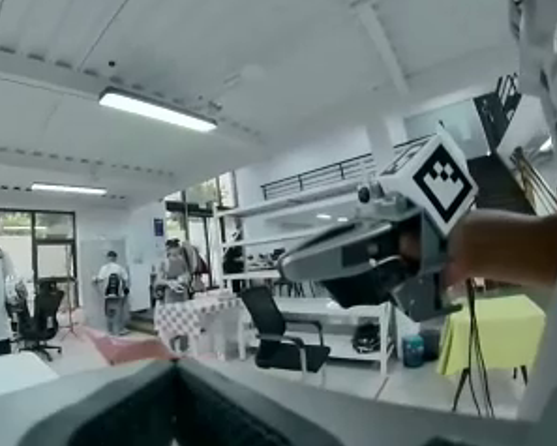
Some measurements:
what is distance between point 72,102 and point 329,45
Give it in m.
approx. 2.4 m

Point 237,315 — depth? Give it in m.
approx. 3.4 m

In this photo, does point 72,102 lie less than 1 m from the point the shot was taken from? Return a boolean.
false

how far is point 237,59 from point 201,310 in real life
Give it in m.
approx. 2.4 m

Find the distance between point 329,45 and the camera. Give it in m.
approx. 2.3 m

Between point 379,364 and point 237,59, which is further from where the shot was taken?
point 379,364

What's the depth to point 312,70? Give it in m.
approx. 2.7 m

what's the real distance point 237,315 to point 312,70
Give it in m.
approx. 2.8 m

